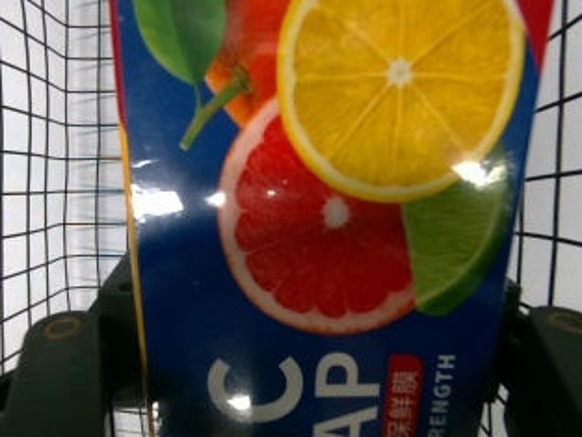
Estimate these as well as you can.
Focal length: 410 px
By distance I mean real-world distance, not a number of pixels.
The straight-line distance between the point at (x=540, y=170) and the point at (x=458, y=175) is 10 cm.
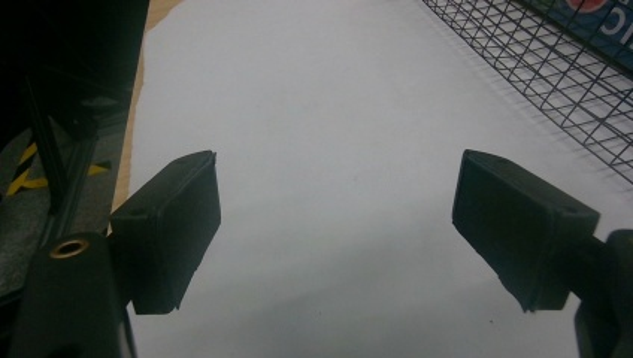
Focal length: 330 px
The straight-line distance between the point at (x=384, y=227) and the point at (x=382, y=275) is 2 cm.
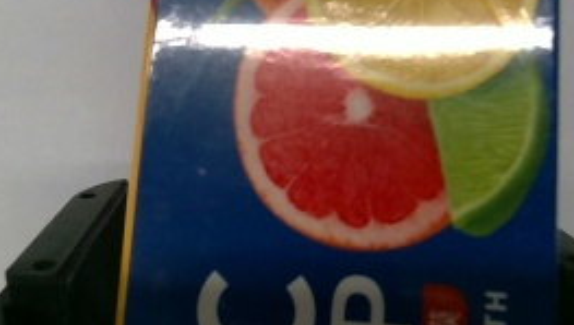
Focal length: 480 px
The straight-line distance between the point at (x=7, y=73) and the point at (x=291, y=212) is 10 cm.
